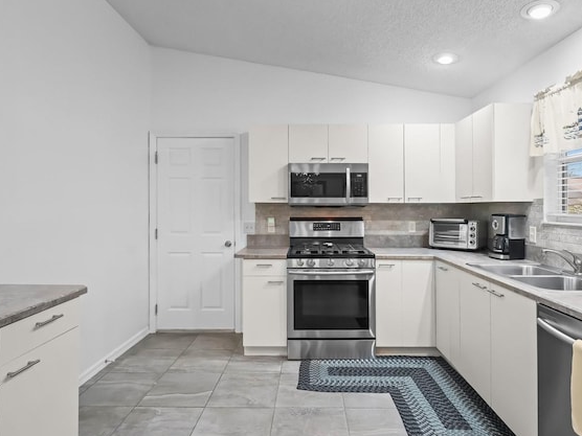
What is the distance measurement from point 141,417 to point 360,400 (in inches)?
54.9

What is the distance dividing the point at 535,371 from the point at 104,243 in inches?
120

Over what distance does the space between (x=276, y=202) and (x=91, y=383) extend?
207 centimetres

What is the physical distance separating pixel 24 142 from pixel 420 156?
3067 mm

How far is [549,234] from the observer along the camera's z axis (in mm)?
2687

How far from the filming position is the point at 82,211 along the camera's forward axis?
9.48 feet

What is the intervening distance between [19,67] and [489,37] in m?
2.98

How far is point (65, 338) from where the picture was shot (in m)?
1.77

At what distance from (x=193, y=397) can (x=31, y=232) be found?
147 centimetres

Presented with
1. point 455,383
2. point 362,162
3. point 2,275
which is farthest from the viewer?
point 362,162

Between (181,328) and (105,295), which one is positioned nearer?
(105,295)

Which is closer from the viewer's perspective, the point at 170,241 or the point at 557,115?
the point at 557,115

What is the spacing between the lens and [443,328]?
311 cm

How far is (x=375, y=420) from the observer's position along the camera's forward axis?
2.35 metres

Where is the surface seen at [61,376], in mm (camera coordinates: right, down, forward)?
(-1001, 694, 1731)

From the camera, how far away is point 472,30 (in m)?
2.57

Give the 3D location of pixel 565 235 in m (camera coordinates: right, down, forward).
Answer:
(1.82, 0.12, 2.50)

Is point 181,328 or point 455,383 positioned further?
point 181,328

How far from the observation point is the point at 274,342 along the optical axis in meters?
3.37

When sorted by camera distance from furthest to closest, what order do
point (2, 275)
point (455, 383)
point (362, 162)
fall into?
point (362, 162)
point (455, 383)
point (2, 275)

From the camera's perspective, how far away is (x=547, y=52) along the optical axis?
2656mm

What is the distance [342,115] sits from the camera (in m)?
4.00

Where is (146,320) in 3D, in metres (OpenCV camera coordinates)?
(-1.48, 1.05, 4.01)
